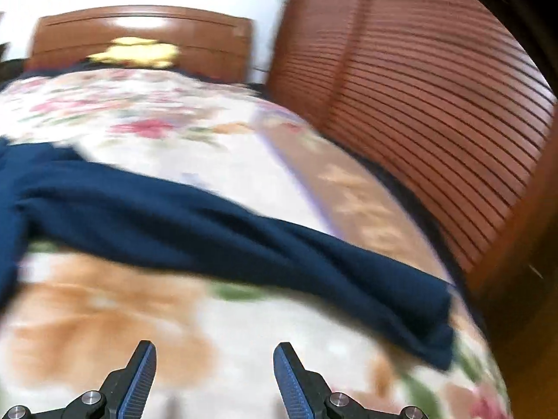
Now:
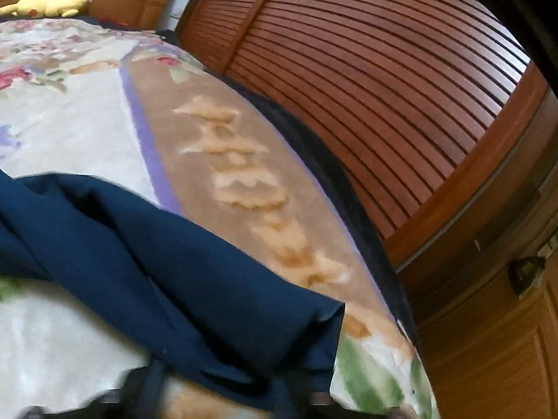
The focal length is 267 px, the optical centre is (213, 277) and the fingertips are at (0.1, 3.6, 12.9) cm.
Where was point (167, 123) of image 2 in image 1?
[323, 189]
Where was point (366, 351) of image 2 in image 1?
[461, 338]
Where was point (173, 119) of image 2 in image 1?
[325, 186]
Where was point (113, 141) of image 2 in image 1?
[295, 201]
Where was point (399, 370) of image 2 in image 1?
[480, 355]
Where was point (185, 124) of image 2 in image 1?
[333, 190]
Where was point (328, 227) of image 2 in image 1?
[432, 266]
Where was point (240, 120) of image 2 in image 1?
[368, 188]
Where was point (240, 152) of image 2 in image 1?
[375, 213]
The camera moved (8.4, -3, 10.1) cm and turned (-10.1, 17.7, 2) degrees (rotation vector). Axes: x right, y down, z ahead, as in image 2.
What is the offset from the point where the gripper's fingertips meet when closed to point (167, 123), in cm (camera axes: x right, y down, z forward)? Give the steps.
In image 1: (323, 189)
Lens distortion: too large to triangulate
Depth ≈ 21.8 cm
Right of the camera ≈ -4.3 cm
Down from the camera ≈ -14.6 cm
Offset = (right, down, depth) - fingertips = (-4.3, -14.6, 21.8) - (0.1, 3.6, 12.9) = (-4.4, -18.2, 8.9) cm
Would the fingertips close on that exact spot? no
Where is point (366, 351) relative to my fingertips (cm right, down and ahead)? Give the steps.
In image 1: (461, 338)
Lens distortion: too large to triangulate
Depth ≈ 14.0 cm
Right of the camera ≈ 9.4 cm
Down from the camera ≈ 4.5 cm
Offset = (right, down, depth) - fingertips = (9.4, 4.5, 14.0) - (0.1, 3.6, 12.9) = (9.3, 0.9, 1.1) cm
Would the fingertips close on that exact spot? no
